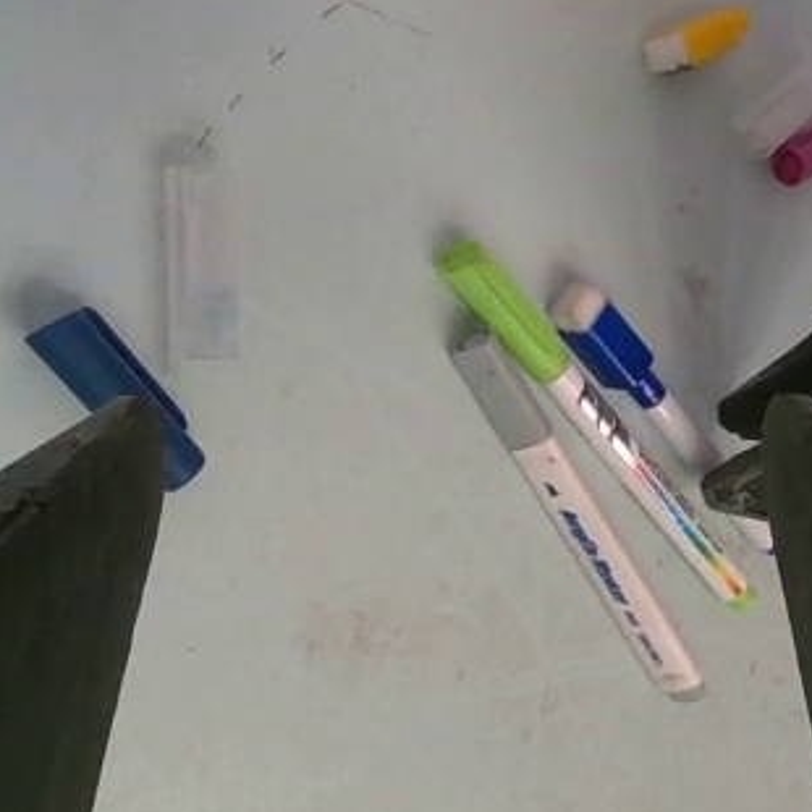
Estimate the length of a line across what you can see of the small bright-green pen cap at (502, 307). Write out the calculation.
Physical size ≈ 4.3 cm
Edge pixels: (451, 250), (561, 373)
Size in the image = √((561 − 451)² + (373 − 250)²) = 165 px
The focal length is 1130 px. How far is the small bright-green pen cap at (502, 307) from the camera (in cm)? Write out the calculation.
Depth = focal length × physical size / size in the image = 1130 × 4.3 / 165 = 29.4 cm
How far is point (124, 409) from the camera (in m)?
0.136
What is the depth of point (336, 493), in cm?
25.2
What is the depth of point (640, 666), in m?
0.308
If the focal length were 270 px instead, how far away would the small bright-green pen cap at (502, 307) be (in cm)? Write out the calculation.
Depth = focal length × physical size / size in the image = 270 × 4.3 / 165 = 7.0 cm
